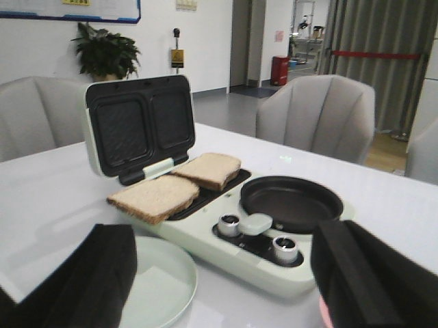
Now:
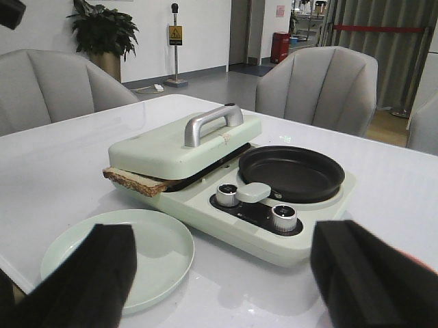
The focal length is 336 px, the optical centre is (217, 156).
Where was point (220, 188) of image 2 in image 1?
[222, 218]
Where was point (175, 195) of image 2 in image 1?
[178, 224]
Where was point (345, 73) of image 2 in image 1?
[343, 100]
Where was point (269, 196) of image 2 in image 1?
[271, 227]
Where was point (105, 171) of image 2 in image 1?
[108, 199]
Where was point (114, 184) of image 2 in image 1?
[117, 212]
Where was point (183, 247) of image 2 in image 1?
[186, 276]
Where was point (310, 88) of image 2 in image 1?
[309, 114]
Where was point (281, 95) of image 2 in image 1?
[281, 120]
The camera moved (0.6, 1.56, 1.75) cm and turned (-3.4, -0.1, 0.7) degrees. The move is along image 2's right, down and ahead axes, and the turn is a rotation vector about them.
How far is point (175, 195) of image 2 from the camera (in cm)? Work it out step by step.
Same point in image 1: (178, 224)
Lens distortion: small
Without the rotation = (178, 224) rotated by (3.4, 0.1, -0.7) degrees = (180, 204)
Parallax in y = 204 - 195 = 9 px, too small to triangulate
Estimated depth ≈ 48.0 cm
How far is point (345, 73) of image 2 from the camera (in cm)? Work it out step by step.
Same point in image 1: (343, 100)
Lens distortion: small
Without the rotation = (343, 100) rotated by (3.4, 0.1, -0.7) degrees = (344, 78)
Parallax in y = 78 - 73 = 5 px, too small to triangulate
Estimated depth ≈ 131.8 cm
